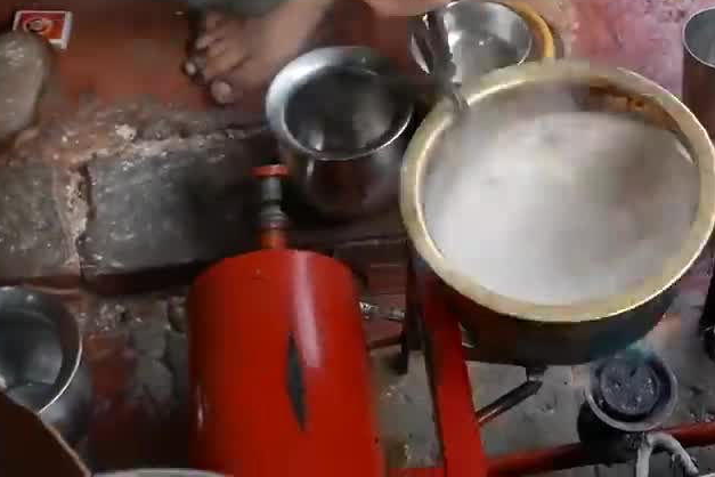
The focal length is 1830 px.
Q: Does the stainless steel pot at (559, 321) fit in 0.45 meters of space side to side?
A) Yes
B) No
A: A)
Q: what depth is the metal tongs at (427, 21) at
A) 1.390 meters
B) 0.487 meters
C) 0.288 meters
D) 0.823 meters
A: A)
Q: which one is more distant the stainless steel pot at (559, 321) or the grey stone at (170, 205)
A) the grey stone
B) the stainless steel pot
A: A)
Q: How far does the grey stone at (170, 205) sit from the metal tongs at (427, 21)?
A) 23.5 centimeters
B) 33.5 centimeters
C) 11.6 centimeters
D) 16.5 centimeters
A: B)
